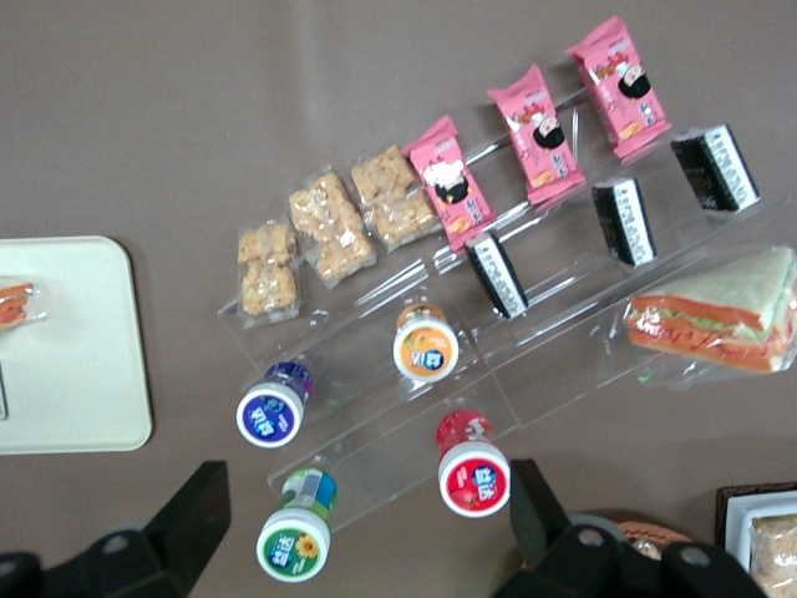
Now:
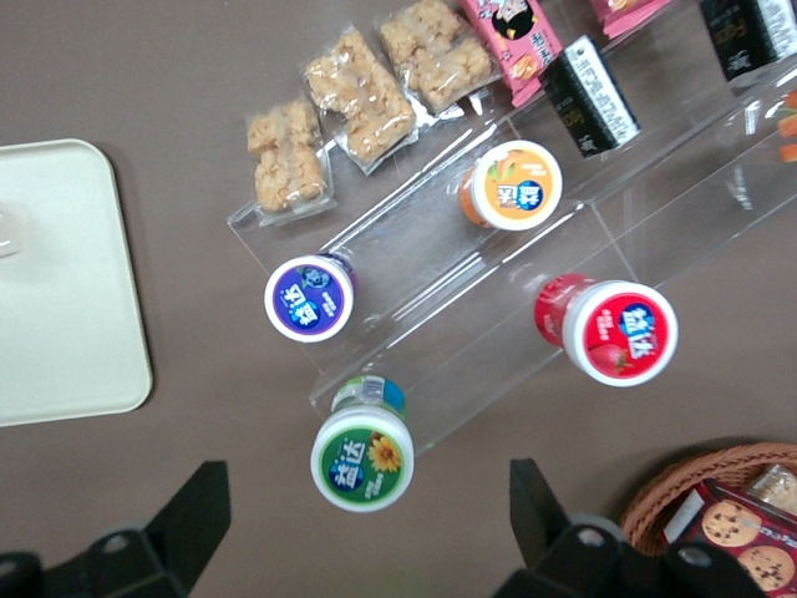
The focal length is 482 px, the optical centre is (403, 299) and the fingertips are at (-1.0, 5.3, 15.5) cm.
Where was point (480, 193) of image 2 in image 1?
[397, 356]
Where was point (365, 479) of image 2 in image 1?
[293, 561]
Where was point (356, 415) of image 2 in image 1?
[290, 518]
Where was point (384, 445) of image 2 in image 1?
[307, 540]
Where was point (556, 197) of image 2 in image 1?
[453, 362]
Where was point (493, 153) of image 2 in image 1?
[409, 327]
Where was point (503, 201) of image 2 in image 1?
[414, 362]
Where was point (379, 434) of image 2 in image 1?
[304, 534]
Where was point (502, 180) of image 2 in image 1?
[414, 347]
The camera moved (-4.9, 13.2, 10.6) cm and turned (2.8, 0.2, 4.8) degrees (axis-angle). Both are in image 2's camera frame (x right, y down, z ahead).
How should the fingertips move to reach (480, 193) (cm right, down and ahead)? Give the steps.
In image 1: (397, 356)
Lens distortion: small
Without the rotation = (397, 356) rotated by (-2.8, -0.2, -4.8) degrees = (401, 380)
Shift in y = 380 − 193 = 187 px
Pixels from centre = 380 − 299 = 81 px
Depth = (focal length × move down − pixels from centre × move ahead) ÷ shift = (482 × 13.2 − 81 × 10.6) ÷ 187 = (6362.4 − 858.6) ÷ 187 = 5503.8 ÷ 187 = 29.4 cm
Right of the camera = (x − centre x) × depth ÷ focal length = (480 − 403) × 29.4 ÷ 482 = 4.7 cm
Down from the camera = (y − centre y) × depth ÷ focal length = (193 − 299) × 29.4 ÷ 482 = -6.5 cm
From the fingertips = (right, down, depth) − fingertips = (4.7, -6.5, 29.4) − (-1.0, 5.3, 15.5) = (5.7, -11.8, 13.9) cm
Between the fingers? no
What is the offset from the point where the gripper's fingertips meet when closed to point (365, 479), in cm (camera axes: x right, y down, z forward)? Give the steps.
In image 1: (293, 561)
Lens distortion: small
Without the rotation = (293, 561) rotated by (-2.8, -0.2, -4.8) degrees = (312, 601)
Shift in y = 601 − 479 = 122 px
Pixels from centre = 601 − 299 = 302 px
Depth = (focal length × move down − pixels from centre × move ahead) ÷ shift = (482 × 13.2 − 302 × 10.6) ÷ 122 = (6362.4 − 3201.2) ÷ 122 = 3161.2 ÷ 122 = 25.9 cm
Right of the camera = (x − centre x) × depth ÷ focal length = (365 − 403) × 25.9 ÷ 482 = -2.0 cm
Down from the camera = (y − centre y) × depth ÷ focal length = (479 − 299) × 25.9 ÷ 482 = 9.7 cm
From the fingertips = (right, down, depth) − fingertips = (-2.0, 9.7, 25.9) − (-1.0, 5.3, 15.5) = (-1.0, 4.4, 10.4) cm
Between the fingers? no
